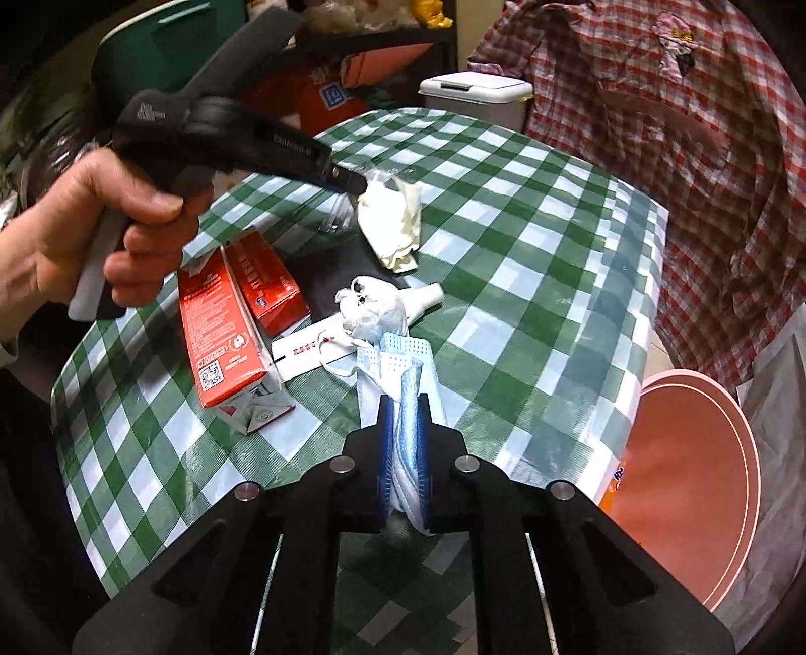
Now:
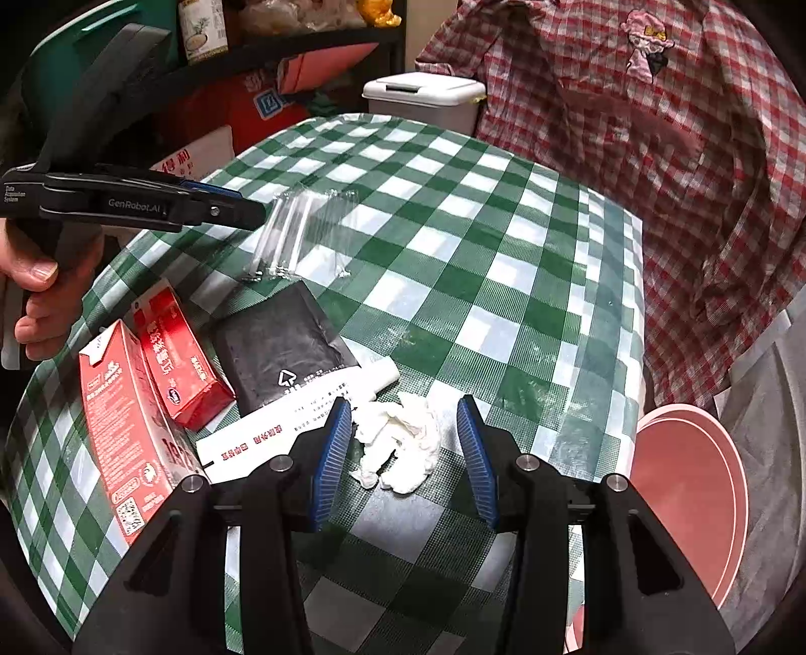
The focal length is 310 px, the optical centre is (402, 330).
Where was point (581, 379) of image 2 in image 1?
[592, 319]
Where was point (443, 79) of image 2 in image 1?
[493, 78]
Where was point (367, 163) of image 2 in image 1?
[425, 150]
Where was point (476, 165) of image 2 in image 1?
[519, 155]
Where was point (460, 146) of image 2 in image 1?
[505, 139]
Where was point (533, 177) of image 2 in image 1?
[568, 167]
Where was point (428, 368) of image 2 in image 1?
[466, 297]
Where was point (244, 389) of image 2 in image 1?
[317, 305]
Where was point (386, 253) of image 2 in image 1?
[438, 217]
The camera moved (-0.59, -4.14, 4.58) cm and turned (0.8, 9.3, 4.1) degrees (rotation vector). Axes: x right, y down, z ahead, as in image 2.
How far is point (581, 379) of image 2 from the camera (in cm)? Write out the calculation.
Match in image 1: (592, 319)
Lens distortion: too large to triangulate
Estimated depth ≈ 15.8 cm
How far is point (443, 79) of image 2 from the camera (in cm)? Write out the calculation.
Match in image 1: (493, 78)
Lens distortion: too large to triangulate
Estimated depth ≈ 48.5 cm
